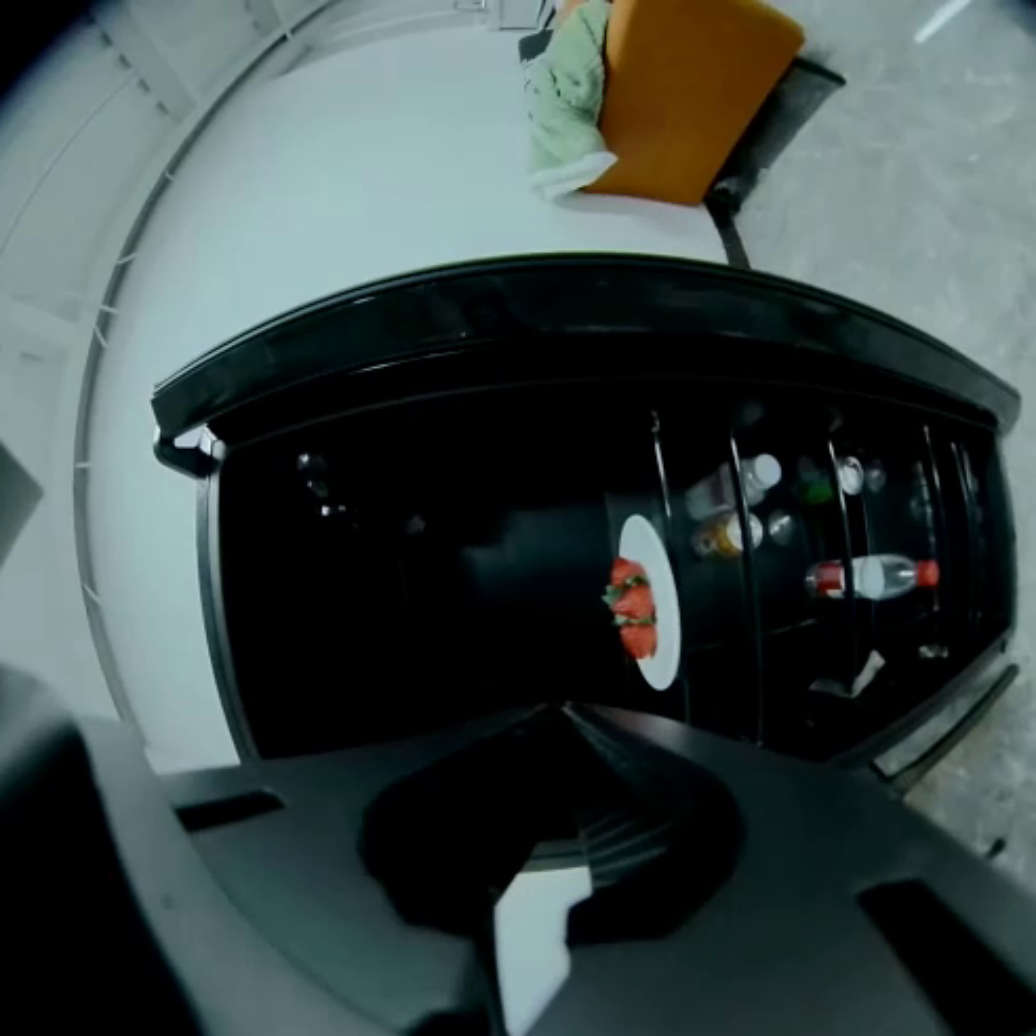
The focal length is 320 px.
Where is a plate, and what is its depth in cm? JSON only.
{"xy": [641, 544], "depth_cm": 28.7}
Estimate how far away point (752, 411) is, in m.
0.257
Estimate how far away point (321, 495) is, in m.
0.232
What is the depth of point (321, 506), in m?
0.239
